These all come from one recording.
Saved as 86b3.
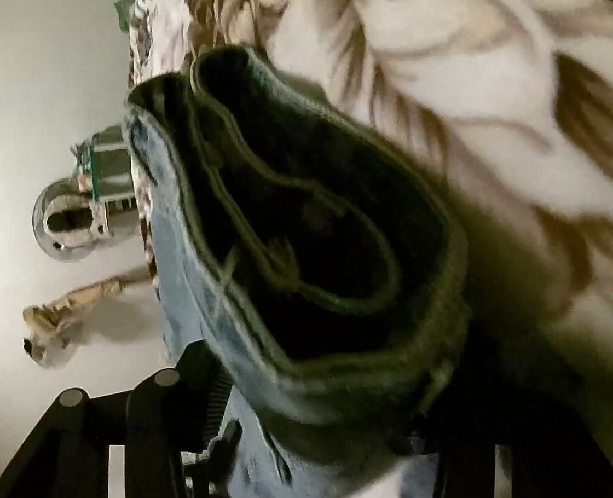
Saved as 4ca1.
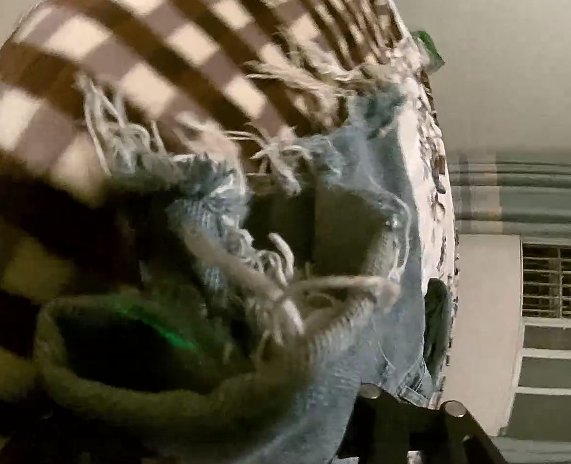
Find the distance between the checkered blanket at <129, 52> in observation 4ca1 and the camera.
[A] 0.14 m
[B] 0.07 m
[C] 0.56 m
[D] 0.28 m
A
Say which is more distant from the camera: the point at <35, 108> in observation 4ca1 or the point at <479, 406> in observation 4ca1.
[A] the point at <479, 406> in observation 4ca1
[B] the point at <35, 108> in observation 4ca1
A
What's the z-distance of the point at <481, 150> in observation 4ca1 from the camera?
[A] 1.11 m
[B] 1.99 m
B
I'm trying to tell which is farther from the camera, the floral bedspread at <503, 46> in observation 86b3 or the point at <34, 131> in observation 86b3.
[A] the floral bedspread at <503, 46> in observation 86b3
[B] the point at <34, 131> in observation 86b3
B
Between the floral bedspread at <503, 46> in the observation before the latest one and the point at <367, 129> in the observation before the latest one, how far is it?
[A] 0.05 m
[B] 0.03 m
A
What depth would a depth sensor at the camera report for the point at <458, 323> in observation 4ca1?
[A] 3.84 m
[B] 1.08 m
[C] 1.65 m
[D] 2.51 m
C
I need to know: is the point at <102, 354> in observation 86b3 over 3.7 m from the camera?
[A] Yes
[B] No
B
